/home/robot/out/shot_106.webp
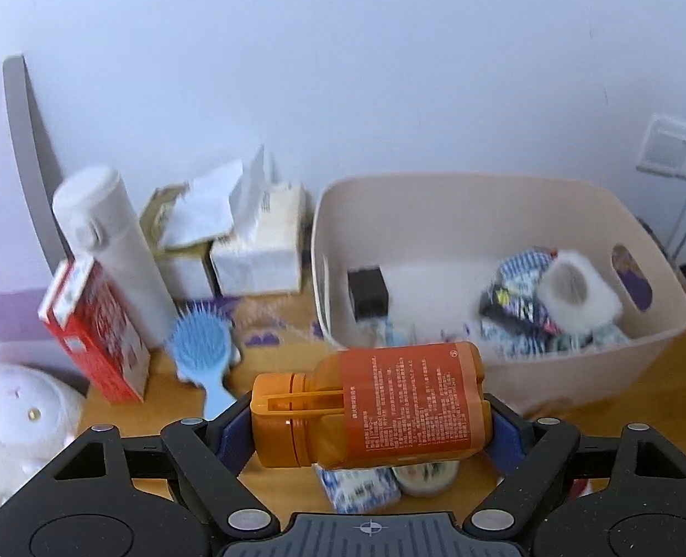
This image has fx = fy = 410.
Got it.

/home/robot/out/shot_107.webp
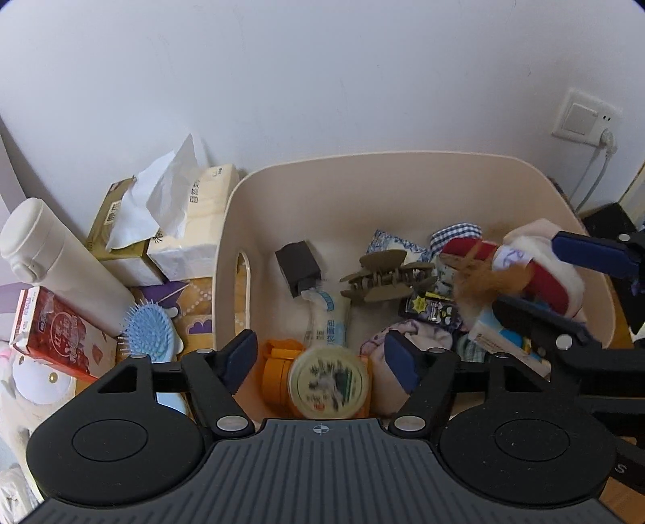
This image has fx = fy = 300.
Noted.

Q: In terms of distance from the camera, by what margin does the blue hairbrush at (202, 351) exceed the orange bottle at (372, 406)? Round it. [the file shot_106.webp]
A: 25 centimeters
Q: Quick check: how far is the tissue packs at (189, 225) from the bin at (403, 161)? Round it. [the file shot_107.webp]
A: 22 centimeters
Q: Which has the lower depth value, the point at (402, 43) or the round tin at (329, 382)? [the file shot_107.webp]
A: the round tin at (329, 382)
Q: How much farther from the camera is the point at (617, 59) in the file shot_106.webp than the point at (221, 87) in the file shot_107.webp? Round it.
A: 12 centimeters
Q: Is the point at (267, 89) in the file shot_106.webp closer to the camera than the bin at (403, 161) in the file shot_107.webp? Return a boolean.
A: false
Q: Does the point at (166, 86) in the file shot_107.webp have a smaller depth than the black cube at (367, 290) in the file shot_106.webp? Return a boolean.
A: true
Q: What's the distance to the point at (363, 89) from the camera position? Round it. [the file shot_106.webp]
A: 40 centimeters
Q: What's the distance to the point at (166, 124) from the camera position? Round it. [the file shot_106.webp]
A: 38 centimeters
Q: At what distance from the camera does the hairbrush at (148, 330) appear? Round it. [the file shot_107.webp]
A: 26 centimeters
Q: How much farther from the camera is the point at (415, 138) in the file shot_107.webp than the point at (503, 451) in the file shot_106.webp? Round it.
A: 24 centimeters
